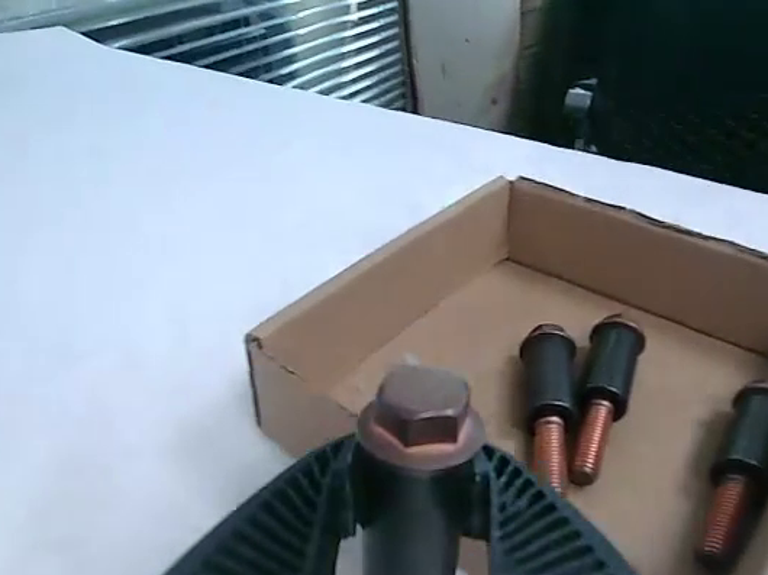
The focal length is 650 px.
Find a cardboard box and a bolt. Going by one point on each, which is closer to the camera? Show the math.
Cardboard box: at (523, 254), depth ≈ 30.4 cm
Bolt: at (616, 341), depth ≈ 24.0 cm
Depths: 24.0 < 30.4
Closer: bolt
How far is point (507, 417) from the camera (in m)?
0.233
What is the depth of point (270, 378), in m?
0.198
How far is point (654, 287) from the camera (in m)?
0.276
